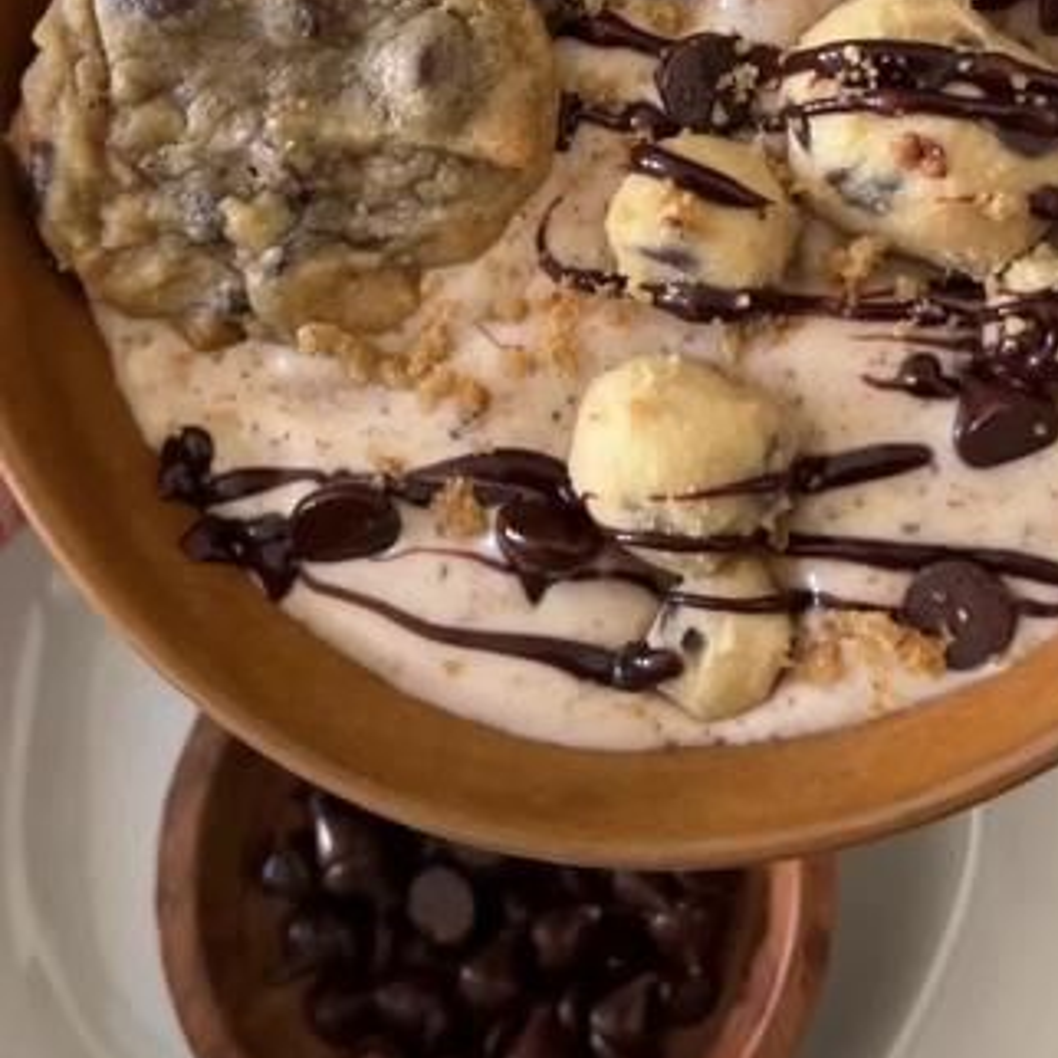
From the viewpoint of this photo, the chocolate chunk in cookie at column 284, row 106 is 17.8in away.
The segment joining the chocolate chunk in cookie at column 284, row 106 and the chocolate chip pile at column 484, row 964 has a length of 4.5in.
The scene depth at the chocolate chip pile at column 484, row 964 is 19.5in.
